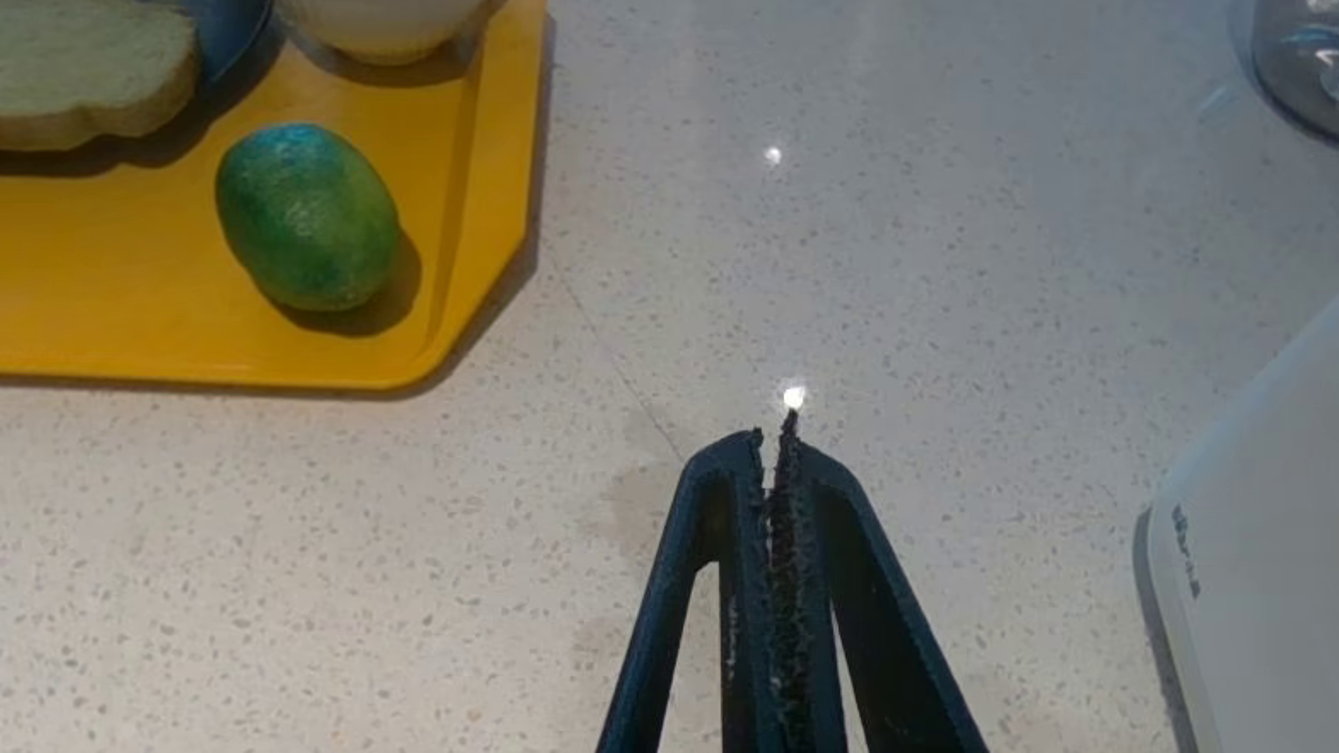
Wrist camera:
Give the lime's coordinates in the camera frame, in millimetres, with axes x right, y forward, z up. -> (-125, 392, 120)
